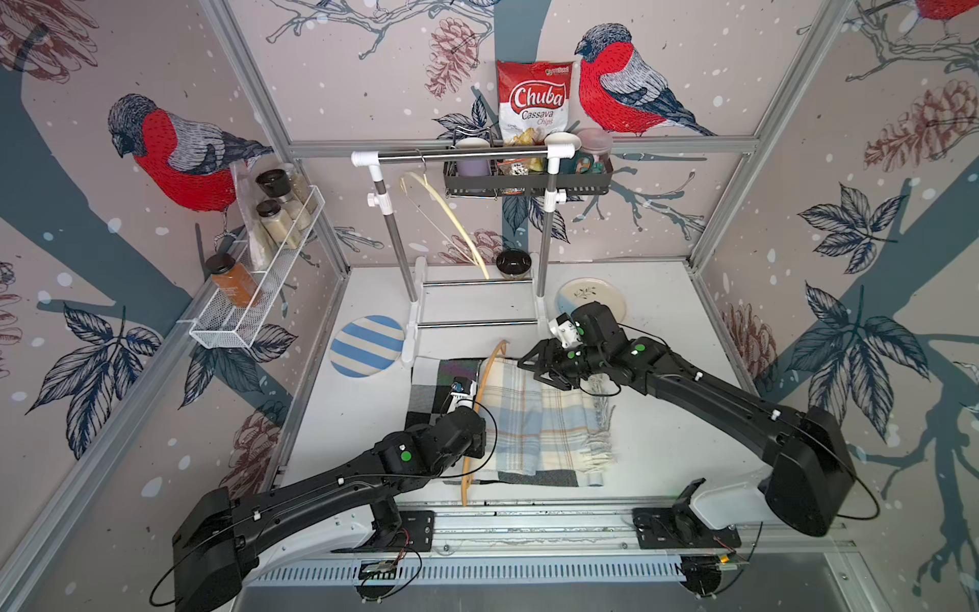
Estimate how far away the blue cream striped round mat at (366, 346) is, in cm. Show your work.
Opposite edges: (328, 346), (405, 346)
Actual span ~ 21.4 cm
Span in the image = 405 - 328 = 77 px
Focal length ~ 370 px
Depth = focal length * actual span / span in the image = 370 * 21.4 / 77 = 102.8 cm
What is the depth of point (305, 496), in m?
0.47
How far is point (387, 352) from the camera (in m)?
1.02
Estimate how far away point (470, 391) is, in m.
0.72
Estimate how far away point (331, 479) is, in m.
0.50
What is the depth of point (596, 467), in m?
0.79
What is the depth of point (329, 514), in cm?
49.0
